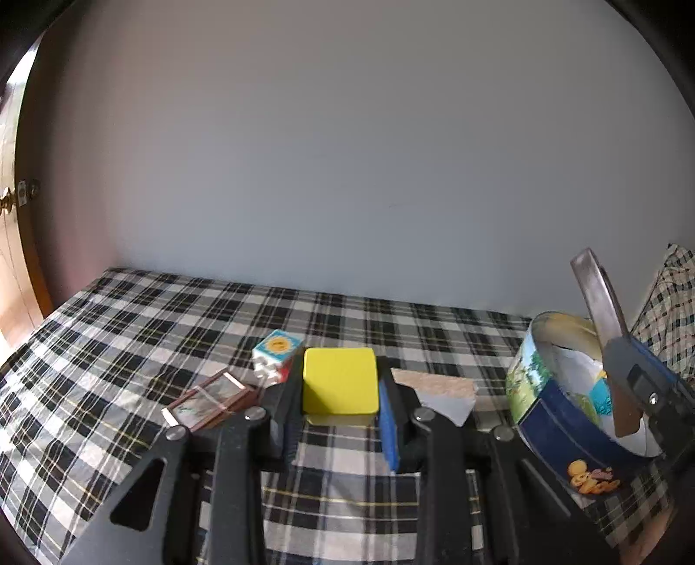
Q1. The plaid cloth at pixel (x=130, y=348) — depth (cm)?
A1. Depth: 22.9 cm.

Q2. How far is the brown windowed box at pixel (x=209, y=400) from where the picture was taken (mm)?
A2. Maybe 181 mm.

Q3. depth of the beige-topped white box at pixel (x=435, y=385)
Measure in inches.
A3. Roughly 7.7 in.

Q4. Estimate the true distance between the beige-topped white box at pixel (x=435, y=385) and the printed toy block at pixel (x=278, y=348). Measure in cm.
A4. Close to 13.8 cm.

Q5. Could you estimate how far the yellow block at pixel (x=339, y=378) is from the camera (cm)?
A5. Roughly 9.9 cm.

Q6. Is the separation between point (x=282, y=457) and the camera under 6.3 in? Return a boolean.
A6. True

